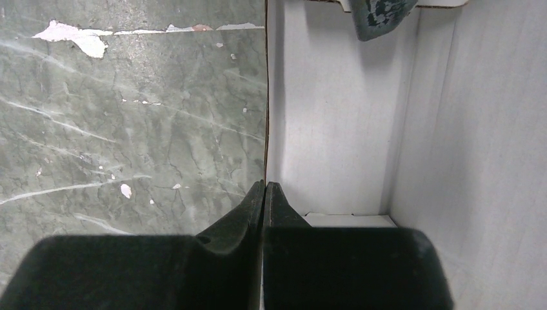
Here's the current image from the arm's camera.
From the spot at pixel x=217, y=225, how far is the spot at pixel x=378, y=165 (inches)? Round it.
Roughly 4 inches
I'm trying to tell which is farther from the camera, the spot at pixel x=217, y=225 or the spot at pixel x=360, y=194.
The spot at pixel x=360, y=194
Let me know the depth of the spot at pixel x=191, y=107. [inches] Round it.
Roughly 6 inches
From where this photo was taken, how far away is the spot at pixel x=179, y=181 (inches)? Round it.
Roughly 6 inches
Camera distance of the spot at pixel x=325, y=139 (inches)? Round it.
Roughly 6 inches
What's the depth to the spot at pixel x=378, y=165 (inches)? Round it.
Roughly 7 inches
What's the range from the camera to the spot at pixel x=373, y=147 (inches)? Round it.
Roughly 6 inches
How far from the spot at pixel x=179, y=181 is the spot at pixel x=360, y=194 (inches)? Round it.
Roughly 4 inches
